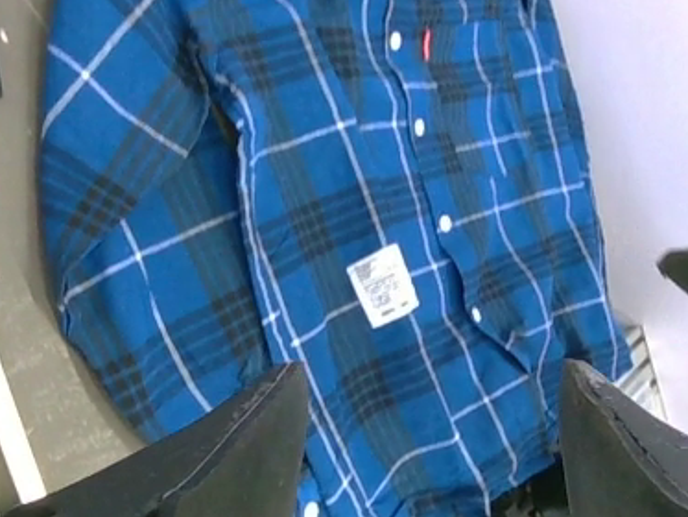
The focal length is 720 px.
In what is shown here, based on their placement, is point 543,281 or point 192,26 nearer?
point 192,26

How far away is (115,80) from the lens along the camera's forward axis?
16.91 inches

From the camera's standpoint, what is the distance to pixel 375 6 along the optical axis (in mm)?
601

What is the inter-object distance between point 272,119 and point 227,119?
1.71 inches

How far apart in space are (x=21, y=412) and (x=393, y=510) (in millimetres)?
269

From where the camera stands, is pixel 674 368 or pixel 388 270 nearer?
pixel 388 270

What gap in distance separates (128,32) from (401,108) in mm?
249

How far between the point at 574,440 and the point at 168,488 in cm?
7.3

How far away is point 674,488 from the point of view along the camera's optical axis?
77mm

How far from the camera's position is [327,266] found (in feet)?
1.74

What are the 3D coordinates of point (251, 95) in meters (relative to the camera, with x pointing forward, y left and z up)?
(0.485, 0.059, 0.107)

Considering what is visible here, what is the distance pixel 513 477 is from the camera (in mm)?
606

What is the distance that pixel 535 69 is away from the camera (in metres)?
0.74

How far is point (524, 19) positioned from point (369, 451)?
0.49 metres

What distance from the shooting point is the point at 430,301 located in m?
0.60

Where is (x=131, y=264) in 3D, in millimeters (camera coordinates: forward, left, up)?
(423, 119, -4)

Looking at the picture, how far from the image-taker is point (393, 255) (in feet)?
1.76

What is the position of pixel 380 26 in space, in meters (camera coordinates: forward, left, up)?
(0.610, -0.032, 0.193)

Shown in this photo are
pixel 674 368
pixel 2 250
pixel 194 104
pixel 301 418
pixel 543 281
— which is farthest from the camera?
pixel 674 368

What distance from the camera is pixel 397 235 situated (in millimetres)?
589

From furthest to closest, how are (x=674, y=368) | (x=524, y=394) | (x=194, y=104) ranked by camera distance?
(x=674, y=368), (x=524, y=394), (x=194, y=104)

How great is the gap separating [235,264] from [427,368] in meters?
0.17

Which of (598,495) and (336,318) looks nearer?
(598,495)
